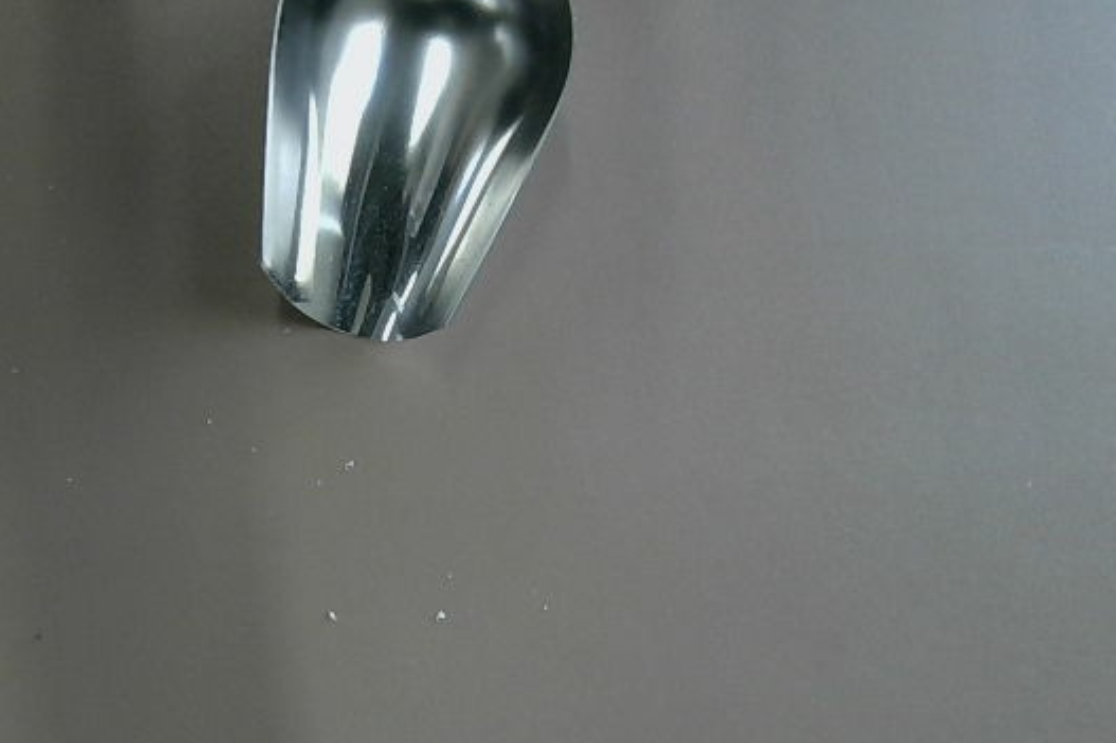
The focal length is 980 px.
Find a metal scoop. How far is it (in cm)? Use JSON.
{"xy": [407, 130], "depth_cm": 33.1}
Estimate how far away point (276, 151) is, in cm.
32.4
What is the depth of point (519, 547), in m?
0.36
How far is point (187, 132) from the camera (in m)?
0.35
